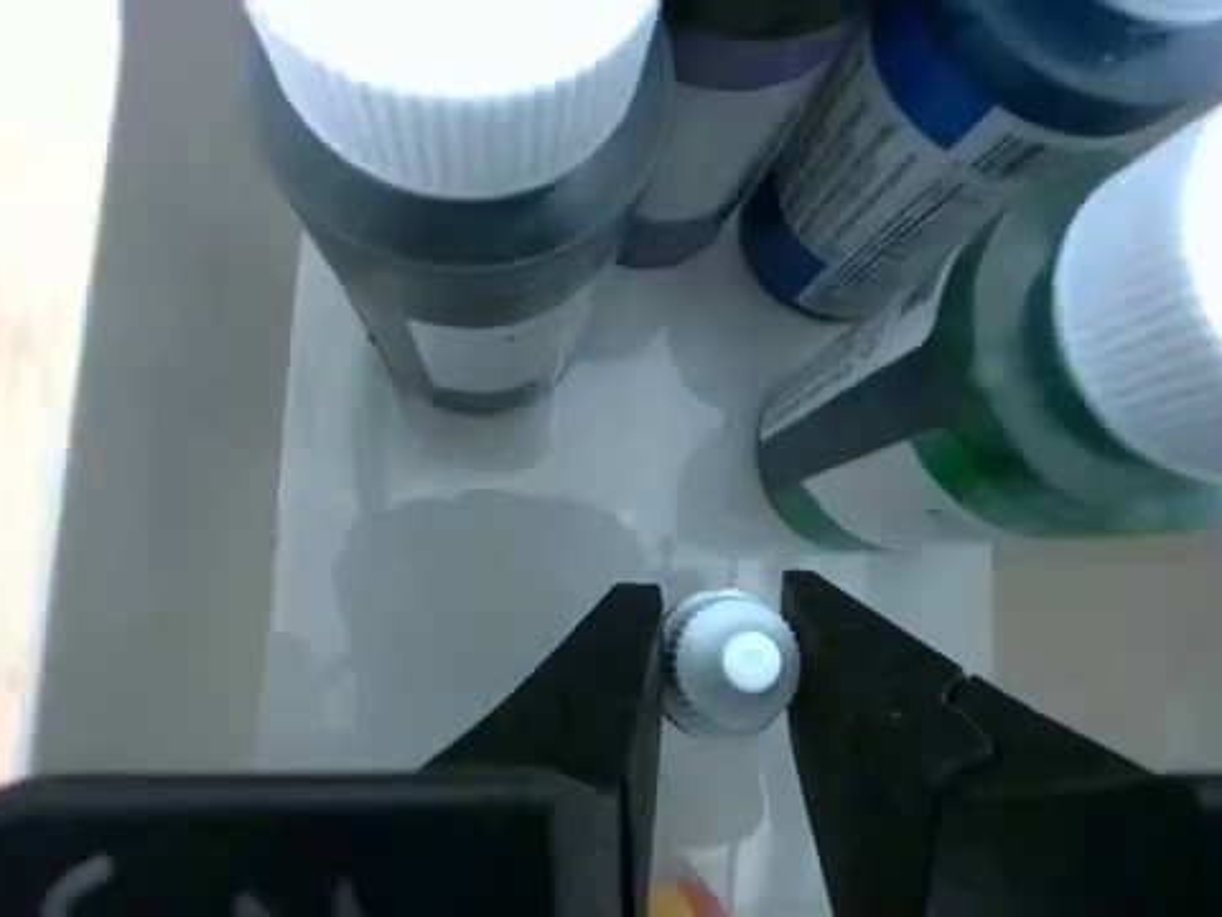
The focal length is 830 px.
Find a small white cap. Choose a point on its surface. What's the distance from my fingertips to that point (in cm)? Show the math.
Where the fingertips would meet: pixel (722, 604), depth ≈ 10.9 cm
Small white cap: pixel (464, 92), depth ≈ 4.8 cm
Forward = object depth - fingertip depth = 4.8 - 10.9 = -6.1 cm
Right of the fingertips ≈ -2.1 cm
Down from the fingertips ≈ -4.0 cm
Total distance = sqrt(forward^2 + right^2 + down^2) = sqrt((-6.1)^2 + (-2.1)^2 + (-4.0)^2) = 7.6 cm
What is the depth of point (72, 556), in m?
0.130
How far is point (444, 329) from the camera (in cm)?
8.4
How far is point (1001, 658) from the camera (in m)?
0.150
